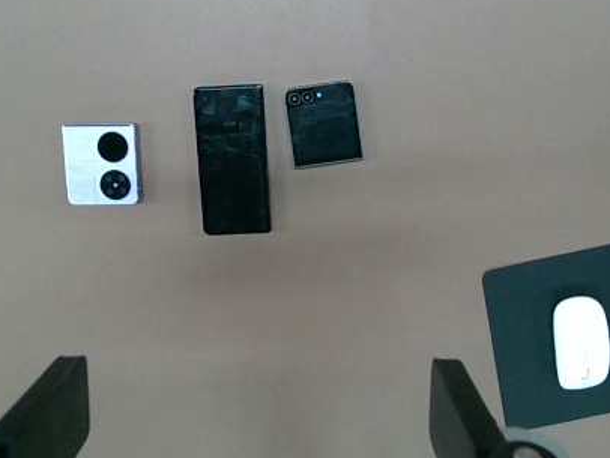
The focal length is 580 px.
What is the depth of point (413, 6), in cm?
58.5
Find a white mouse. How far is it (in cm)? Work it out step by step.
Location: (582, 332)
Endpoints: (554, 344), (609, 340)
Size in the image = √((609 − 554)² + (344 − 340)²) = 55 px
Actual size ≈ 6.1 cm
Depth = focal length × actual size / size in the image = 580 × 6.1 / 55 = 64.3 cm
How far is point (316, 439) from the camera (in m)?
0.677
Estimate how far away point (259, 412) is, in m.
0.669
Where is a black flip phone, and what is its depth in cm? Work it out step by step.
Location: (227, 111)
Endpoints: (227, 85), (237, 234)
Size in the image = √((237 − 227)² + (234 − 85)²) = 149 px
Actual size ≈ 15.7 cm
Depth = focal length × actual size / size in the image = 580 × 15.7 / 149 = 61.1 cm
